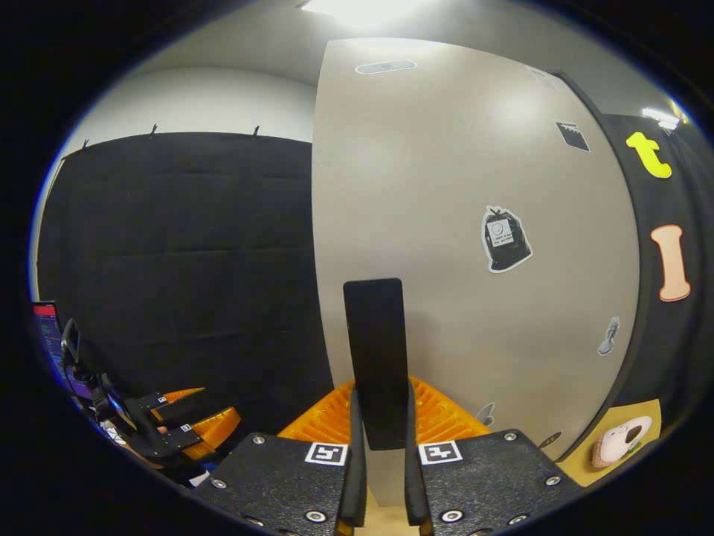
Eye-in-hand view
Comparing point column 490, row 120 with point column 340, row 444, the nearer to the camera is point column 340, row 444.
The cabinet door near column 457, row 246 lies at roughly 0.159 m from the camera.
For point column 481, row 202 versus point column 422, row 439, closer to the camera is point column 422, row 439.
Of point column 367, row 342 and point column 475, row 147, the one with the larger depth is point column 475, row 147.
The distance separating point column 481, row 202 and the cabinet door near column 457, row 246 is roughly 0.041 m.
